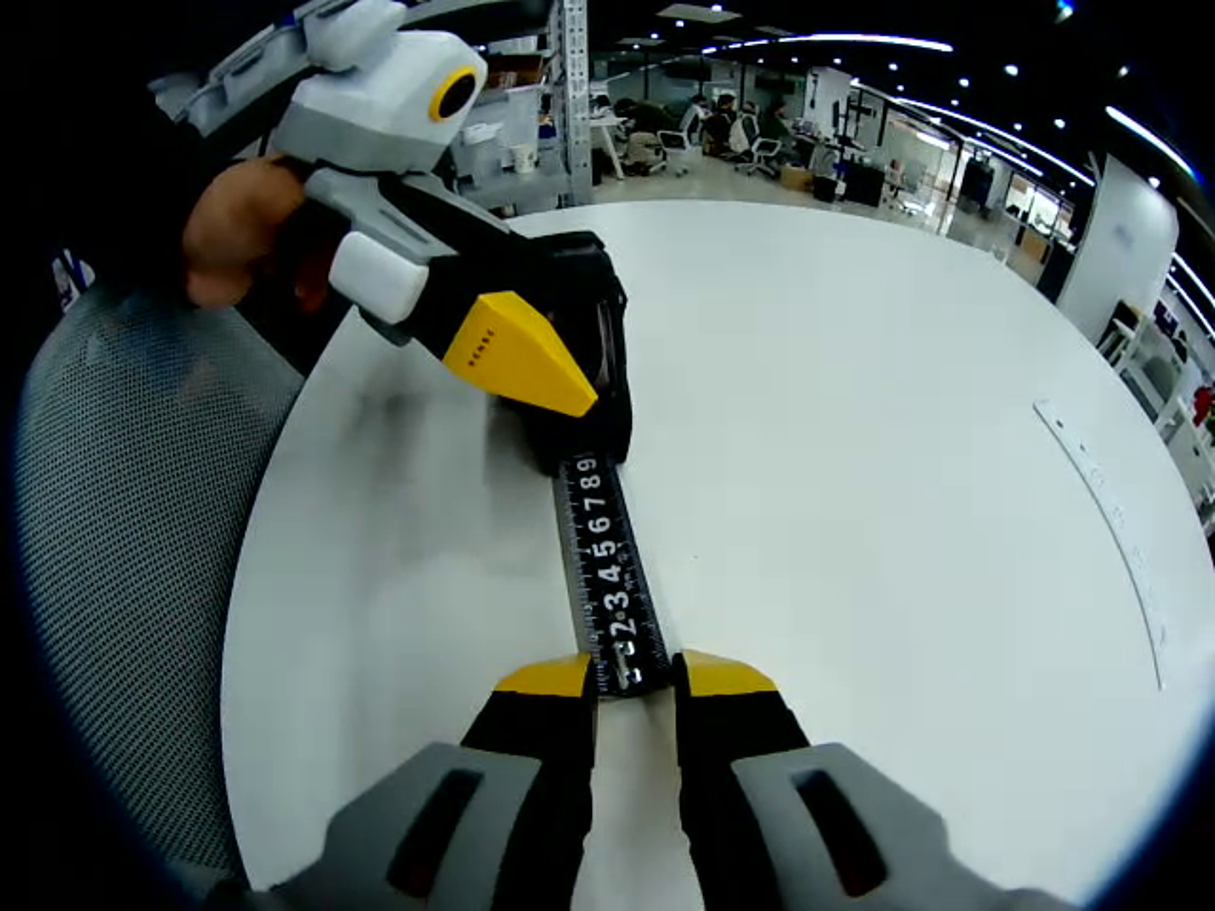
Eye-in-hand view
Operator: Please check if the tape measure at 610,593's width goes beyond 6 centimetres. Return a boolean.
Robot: false
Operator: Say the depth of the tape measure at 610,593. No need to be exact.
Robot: Around 13 centimetres.
